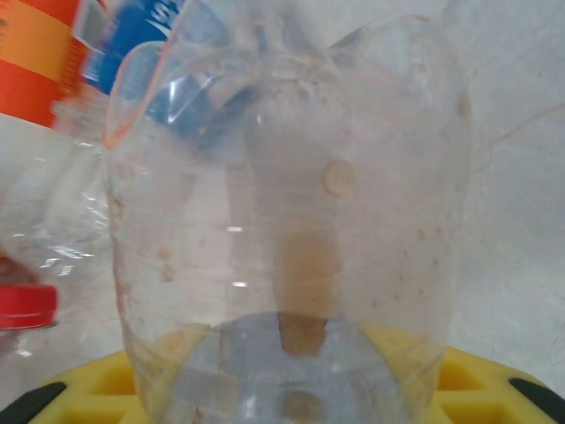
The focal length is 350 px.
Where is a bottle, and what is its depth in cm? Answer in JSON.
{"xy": [287, 171], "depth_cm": 16.7}
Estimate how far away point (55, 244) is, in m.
0.201
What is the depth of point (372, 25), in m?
0.169
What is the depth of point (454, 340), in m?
0.140
